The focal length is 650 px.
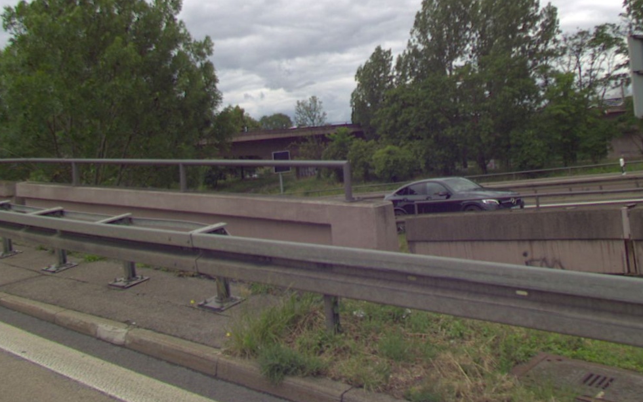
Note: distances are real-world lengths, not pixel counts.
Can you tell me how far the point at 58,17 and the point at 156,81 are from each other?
9.10 feet

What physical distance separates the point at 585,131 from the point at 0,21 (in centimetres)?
5589

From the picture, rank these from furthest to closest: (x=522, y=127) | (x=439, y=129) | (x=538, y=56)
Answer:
(x=538, y=56) > (x=439, y=129) > (x=522, y=127)

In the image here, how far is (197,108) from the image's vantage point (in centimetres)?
1581

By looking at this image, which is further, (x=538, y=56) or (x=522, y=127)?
(x=538, y=56)

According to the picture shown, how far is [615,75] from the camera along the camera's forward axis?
67.6 metres

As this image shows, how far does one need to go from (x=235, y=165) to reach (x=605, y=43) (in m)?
69.2

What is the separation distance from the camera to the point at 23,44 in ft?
51.5

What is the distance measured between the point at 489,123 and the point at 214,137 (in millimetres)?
51114

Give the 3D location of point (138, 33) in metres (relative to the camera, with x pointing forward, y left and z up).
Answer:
(15.70, 4.45, 3.94)

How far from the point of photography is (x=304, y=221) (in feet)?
113

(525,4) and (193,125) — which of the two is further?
(525,4)

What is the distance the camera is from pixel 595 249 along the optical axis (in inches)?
496

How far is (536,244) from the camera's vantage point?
13507 mm

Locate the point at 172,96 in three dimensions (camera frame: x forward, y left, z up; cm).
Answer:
(1479, 336, 233)

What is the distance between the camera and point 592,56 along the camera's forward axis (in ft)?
239

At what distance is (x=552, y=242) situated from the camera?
523 inches

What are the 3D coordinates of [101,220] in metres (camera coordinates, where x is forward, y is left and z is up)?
(8.46, 2.78, -0.22)

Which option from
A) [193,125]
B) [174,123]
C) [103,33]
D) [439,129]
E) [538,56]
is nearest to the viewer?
[103,33]

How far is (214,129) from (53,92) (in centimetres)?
480

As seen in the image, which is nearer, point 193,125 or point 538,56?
point 193,125

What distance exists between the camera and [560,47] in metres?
74.2

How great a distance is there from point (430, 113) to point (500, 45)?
20793 mm
